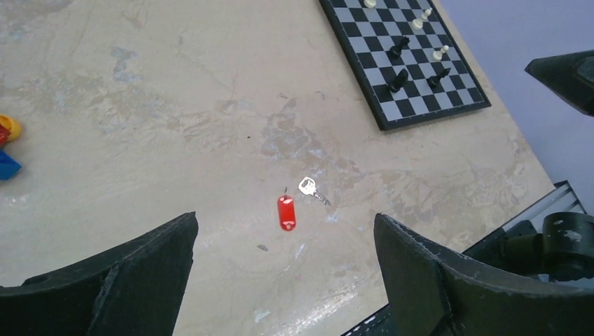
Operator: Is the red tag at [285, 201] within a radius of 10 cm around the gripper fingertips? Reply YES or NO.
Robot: NO
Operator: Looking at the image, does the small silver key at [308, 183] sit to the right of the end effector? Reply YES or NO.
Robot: YES
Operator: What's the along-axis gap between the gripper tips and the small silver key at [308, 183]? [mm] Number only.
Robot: 199
